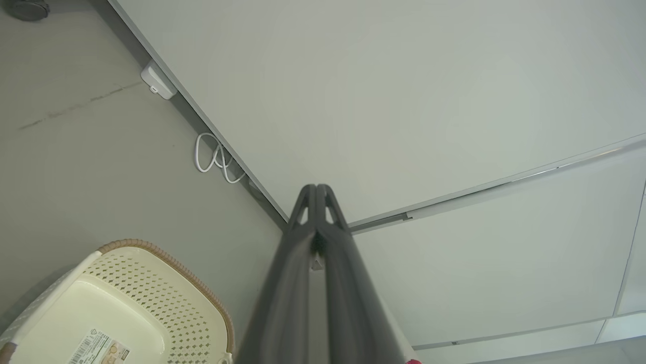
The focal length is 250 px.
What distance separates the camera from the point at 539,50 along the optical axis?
567 mm

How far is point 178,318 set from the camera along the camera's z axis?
0.46 meters

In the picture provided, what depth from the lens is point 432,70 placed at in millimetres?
611

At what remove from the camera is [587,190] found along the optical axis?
0.78 metres

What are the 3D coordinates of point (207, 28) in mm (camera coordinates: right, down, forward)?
(-278, -351, 579)

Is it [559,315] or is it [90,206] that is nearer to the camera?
[90,206]

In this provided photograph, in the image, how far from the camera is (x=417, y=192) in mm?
841

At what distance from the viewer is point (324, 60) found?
0.61 metres

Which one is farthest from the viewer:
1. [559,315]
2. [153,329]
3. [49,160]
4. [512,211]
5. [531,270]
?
[559,315]

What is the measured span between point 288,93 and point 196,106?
27.3 cm

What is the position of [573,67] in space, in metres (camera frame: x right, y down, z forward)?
(0.625, -0.266, 0.583)

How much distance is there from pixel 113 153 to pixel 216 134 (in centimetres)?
27.6

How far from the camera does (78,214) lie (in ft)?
1.39

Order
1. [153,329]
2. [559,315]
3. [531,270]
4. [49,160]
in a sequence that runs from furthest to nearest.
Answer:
[559,315]
[531,270]
[153,329]
[49,160]

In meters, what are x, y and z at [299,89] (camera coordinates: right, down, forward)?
(-0.064, -0.227, 0.655)

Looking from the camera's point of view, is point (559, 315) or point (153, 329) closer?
point (153, 329)

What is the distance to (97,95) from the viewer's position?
0.52 metres

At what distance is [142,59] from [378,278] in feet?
3.94

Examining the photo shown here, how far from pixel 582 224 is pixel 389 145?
806mm

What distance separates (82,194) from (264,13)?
526 mm

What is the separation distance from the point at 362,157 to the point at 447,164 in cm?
26.5

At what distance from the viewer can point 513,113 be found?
0.66 meters
